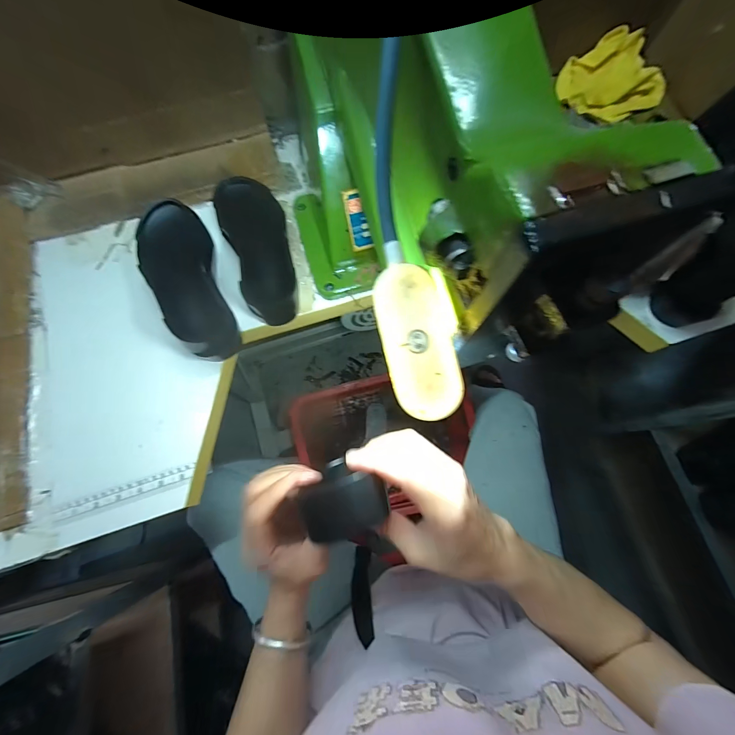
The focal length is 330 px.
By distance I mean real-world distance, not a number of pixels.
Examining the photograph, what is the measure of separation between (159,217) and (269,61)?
283 millimetres

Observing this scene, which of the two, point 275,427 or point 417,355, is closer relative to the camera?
point 417,355

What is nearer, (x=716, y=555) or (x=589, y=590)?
(x=589, y=590)

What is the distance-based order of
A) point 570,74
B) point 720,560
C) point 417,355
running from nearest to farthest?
point 417,355, point 570,74, point 720,560

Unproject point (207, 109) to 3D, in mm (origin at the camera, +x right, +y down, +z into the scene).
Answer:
(-255, -412, 526)

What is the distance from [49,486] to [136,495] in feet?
0.336

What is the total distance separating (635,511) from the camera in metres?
0.865

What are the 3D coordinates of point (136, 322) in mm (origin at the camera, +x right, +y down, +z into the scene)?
(-333, -65, 475)

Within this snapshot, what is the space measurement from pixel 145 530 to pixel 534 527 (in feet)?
3.584

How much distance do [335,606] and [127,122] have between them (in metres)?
0.779

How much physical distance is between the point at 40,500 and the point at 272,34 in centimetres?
68.0

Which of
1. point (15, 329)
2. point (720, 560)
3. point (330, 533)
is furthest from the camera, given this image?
point (720, 560)

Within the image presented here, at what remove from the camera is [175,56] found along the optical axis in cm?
46.5

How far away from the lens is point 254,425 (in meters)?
1.053

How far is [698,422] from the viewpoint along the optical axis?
679mm

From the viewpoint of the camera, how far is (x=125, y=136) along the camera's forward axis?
51.1 centimetres

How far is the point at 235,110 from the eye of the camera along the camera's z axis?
0.535 meters

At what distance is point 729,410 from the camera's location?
24.58 inches

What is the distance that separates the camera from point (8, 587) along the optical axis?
3.321 feet

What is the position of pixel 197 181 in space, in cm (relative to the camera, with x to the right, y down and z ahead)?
(-27.7, -30.3, 53.5)

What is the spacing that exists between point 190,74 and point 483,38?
89.5cm

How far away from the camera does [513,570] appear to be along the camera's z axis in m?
0.248
